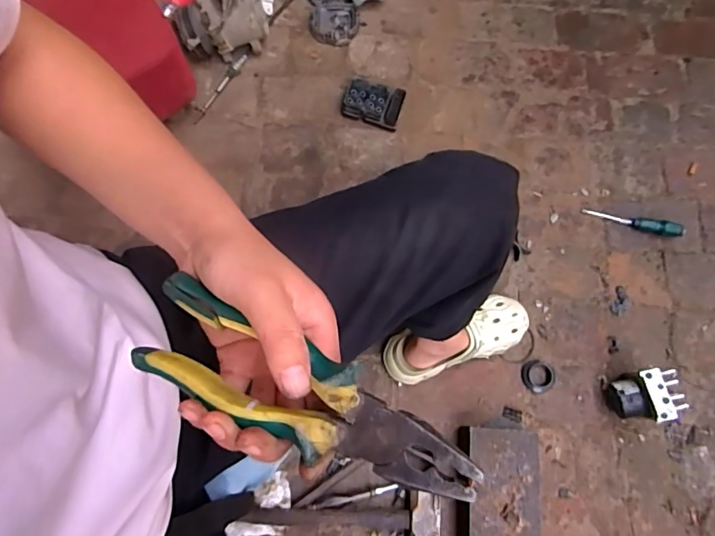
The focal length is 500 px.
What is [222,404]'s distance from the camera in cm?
25.7

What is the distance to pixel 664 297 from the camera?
37.30 inches

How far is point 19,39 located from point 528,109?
3.184ft

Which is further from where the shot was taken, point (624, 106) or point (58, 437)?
point (624, 106)

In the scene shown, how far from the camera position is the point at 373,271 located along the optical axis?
0.461 m

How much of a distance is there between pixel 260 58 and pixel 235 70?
2.31 inches

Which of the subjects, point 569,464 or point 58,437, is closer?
point 58,437

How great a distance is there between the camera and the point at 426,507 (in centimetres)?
80.5

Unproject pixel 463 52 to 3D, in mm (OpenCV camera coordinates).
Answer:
(234, -476, 1099)

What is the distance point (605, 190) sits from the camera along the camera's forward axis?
1.008 metres

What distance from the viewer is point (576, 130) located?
1.045 meters

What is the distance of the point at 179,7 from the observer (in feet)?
3.323

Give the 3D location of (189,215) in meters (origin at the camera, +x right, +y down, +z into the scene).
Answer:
(-0.097, -0.030, 0.286)

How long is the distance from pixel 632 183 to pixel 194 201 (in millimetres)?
987

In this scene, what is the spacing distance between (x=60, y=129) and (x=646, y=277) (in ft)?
3.263

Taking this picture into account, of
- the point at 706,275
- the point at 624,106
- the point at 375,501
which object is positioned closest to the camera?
the point at 375,501

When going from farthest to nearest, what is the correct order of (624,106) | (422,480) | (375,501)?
(624,106), (375,501), (422,480)

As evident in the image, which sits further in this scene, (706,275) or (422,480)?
(706,275)

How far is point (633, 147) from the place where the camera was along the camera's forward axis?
3.395 ft

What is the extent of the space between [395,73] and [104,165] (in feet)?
2.871

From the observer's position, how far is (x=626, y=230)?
98.3 centimetres

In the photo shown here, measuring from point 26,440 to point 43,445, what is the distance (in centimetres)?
1.7

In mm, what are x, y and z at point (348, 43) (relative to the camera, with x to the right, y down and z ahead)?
(-19, -490, 1086)
